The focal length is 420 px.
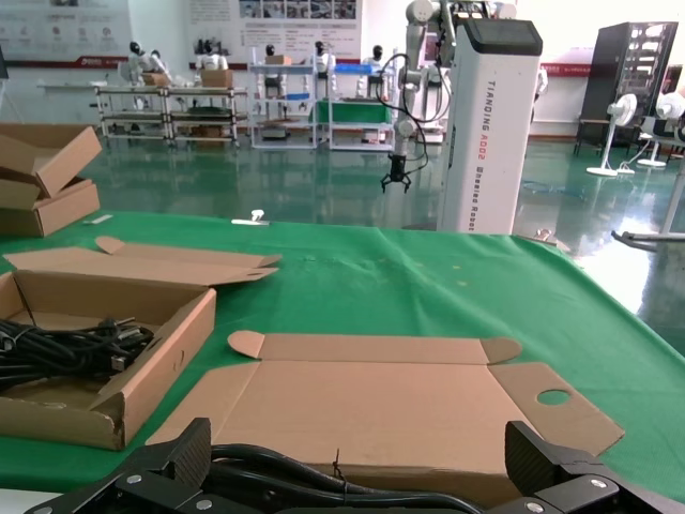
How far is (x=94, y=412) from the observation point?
0.303m

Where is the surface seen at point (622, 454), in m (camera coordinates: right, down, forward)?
(0.228, 0.161, 0.340)

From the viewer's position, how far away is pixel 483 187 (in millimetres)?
1558

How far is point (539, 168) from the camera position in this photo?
12.930 feet

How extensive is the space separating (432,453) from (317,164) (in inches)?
143.83

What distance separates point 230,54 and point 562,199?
11.680 feet

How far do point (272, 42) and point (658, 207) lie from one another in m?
3.863

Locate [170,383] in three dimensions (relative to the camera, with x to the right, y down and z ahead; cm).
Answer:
(-15.9, 11.5, 38.2)

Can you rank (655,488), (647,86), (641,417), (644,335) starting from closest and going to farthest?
(655,488)
(641,417)
(644,335)
(647,86)

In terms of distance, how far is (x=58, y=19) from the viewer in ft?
13.759

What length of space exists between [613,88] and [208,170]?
400.4 cm

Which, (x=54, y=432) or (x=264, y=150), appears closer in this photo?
(x=54, y=432)

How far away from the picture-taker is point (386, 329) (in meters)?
0.499

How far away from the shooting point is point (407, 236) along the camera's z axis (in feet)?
2.599

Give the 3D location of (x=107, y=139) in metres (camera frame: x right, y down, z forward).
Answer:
(-2.469, -1.238, 4.334)

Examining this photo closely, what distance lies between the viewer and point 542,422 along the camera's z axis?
1.110 ft

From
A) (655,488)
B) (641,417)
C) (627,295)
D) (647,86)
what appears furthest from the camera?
(647,86)

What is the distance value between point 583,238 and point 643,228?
56.3cm

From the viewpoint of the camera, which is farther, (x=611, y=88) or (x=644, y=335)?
(x=611, y=88)

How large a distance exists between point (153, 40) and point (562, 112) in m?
4.522

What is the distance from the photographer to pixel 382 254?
2.352 feet

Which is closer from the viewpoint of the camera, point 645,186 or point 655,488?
point 655,488

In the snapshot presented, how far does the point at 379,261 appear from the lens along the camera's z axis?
0.689 m
